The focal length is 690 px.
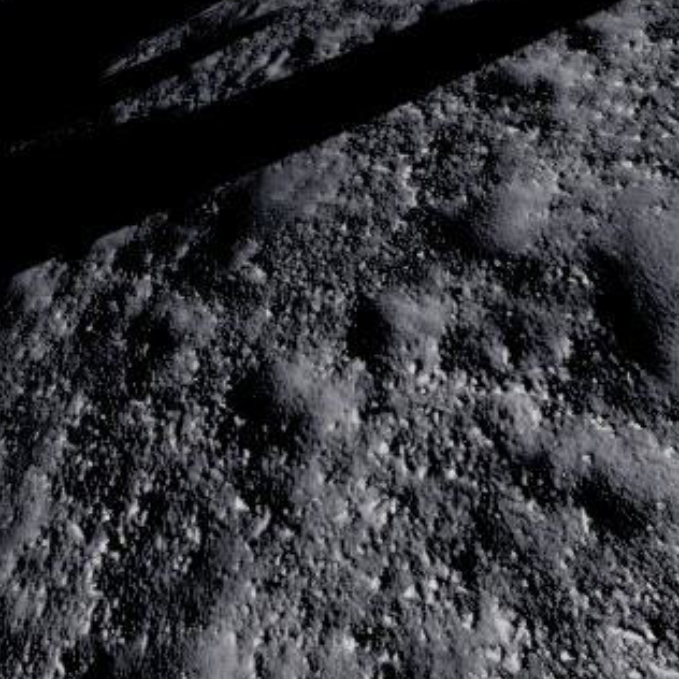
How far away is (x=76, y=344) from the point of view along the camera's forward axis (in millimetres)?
6794

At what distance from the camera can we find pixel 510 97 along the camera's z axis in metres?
6.66

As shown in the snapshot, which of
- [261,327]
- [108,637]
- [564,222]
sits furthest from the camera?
[261,327]

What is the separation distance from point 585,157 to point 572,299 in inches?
63.8

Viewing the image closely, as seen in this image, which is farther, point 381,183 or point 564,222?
point 381,183

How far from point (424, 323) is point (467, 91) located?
3220mm

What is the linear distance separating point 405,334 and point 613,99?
3.01 m

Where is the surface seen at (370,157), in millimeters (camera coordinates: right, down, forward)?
(346, -1853, 6984)

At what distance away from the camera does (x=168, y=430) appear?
555cm

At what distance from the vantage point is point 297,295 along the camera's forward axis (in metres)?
5.96

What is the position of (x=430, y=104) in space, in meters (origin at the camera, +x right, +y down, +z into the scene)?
(0.99, -2.50, 7.20)

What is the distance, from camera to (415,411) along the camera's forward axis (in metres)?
4.65

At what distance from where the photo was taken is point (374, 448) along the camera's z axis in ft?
15.1

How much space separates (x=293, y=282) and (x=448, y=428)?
7.40 feet

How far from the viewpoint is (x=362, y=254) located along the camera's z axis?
5983 millimetres

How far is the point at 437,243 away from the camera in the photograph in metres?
5.68

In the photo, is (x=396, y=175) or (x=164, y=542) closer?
(x=164, y=542)

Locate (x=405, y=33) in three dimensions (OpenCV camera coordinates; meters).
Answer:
(0.86, -3.88, 8.59)

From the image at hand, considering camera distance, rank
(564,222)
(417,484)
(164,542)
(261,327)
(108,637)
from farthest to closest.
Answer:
(261,327), (564,222), (164,542), (108,637), (417,484)

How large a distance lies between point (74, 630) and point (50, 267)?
14.4 feet

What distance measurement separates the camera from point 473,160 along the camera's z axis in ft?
20.4

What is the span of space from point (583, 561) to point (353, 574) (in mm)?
1341

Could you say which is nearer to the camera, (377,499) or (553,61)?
(377,499)
